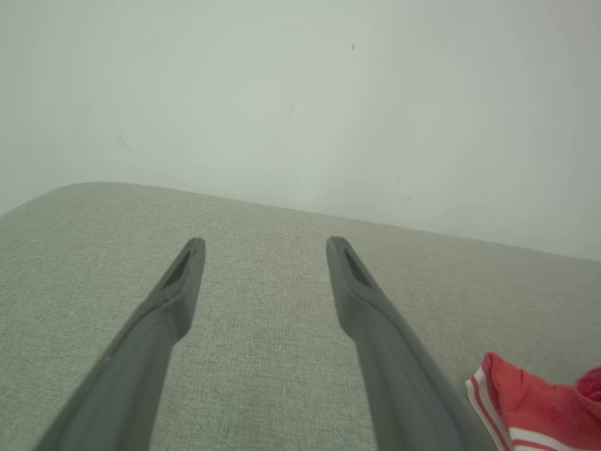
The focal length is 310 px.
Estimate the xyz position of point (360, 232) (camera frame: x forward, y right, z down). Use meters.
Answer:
(0.417, 0.079, 0.009)

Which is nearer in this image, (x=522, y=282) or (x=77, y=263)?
(x=77, y=263)

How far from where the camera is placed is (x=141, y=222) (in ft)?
1.082

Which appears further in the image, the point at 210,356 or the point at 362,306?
the point at 210,356

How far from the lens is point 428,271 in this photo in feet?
1.158

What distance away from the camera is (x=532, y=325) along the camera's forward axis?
11.95 inches

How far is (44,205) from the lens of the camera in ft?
1.107

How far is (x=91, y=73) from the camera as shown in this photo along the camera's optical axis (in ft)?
1.591

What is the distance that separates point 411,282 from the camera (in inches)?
12.81

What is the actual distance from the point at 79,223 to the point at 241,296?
0.709 feet

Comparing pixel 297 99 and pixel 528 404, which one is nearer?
pixel 528 404

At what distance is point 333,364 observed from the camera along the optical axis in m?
0.217

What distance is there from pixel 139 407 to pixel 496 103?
26.23 inches

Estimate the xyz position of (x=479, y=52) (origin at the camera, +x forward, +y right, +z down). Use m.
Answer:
(0.519, 0.288, -0.280)

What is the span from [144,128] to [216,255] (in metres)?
0.378

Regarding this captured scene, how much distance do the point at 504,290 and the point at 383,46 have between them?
1.322 ft

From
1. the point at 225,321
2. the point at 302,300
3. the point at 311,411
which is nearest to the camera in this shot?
the point at 311,411

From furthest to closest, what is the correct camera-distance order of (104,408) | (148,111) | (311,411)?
(148,111) > (311,411) > (104,408)

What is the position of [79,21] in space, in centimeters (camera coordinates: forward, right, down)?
(45.1, -36.3, -34.1)

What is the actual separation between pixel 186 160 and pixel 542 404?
22.71 inches

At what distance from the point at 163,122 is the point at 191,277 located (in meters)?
0.539

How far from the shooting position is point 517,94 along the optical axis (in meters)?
0.550

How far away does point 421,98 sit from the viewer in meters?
0.545
